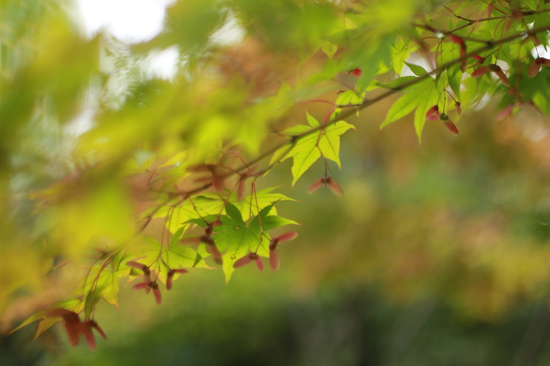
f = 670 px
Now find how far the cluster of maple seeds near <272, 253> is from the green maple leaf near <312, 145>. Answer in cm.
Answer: roughly 6.3cm
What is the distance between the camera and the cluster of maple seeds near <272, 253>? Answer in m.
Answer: That's 0.351m.
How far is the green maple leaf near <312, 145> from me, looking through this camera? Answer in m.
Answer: Depth: 0.366m.
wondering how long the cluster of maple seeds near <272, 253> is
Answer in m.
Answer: That's around 0.037m.
